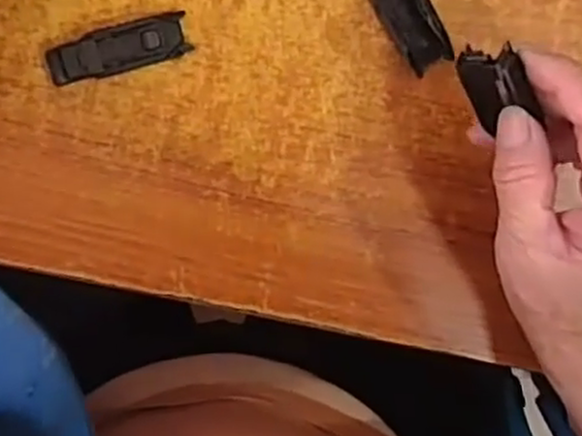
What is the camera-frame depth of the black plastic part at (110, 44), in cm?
33.9
